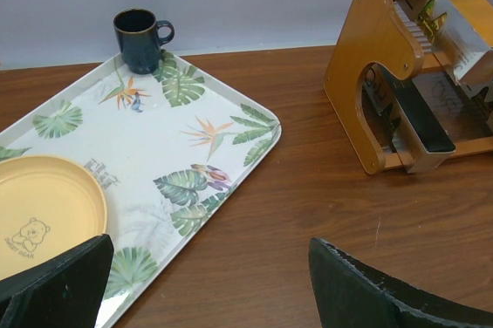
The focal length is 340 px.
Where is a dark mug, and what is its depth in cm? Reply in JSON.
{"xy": [139, 37], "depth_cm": 49.3}
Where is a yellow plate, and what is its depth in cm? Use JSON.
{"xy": [13, 229], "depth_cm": 40.4}
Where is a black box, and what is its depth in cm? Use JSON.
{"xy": [420, 120], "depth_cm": 43.7}
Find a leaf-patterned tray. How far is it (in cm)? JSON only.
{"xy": [231, 107], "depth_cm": 52.7}
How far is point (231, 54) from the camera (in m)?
0.596
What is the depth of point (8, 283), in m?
0.091
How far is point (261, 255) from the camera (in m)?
0.415
